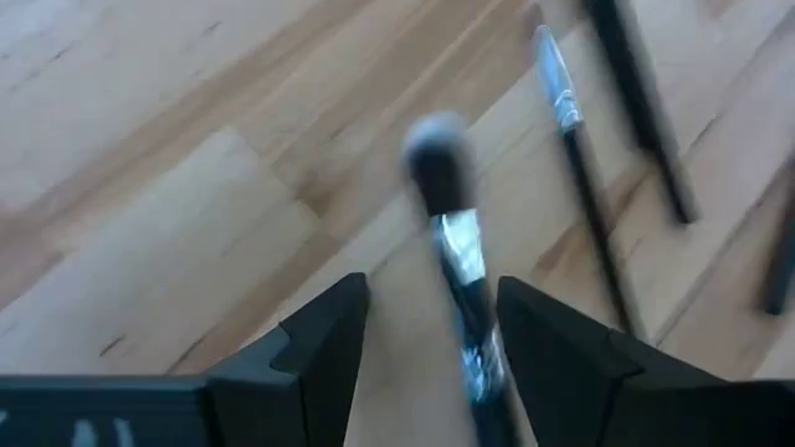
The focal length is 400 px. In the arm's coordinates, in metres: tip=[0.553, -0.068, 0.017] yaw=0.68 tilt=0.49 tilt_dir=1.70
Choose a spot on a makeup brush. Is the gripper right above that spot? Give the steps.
Makeup brush: at (454, 263)
Where the gripper would land: (437, 297)
Offset right in the picture ≈ 0.003 m
Offset up in the picture ≈ 0.010 m
Picture right, in the arm's axes = (cos(yaw), sin(yaw)) = (cos(0.68), sin(0.68)) = (0.778, 0.629)
Picture up, in the arm's axes = (-sin(yaw), cos(yaw)) = (-0.629, 0.778)
Move = offset right · picture right + offset up · picture up = 0.003 · (0.778, 0.629) + 0.010 · (-0.629, 0.778) = (-0.004, 0.010) m
Goal = tip + move = (0.553, -0.068) + (-0.004, 0.010) = (0.549, -0.058) m
Distance to move = √((-0.004)² + 0.010²) = 0.011 m
Lined up (within 0.02 m)? 0.011 < 0.02, so yes
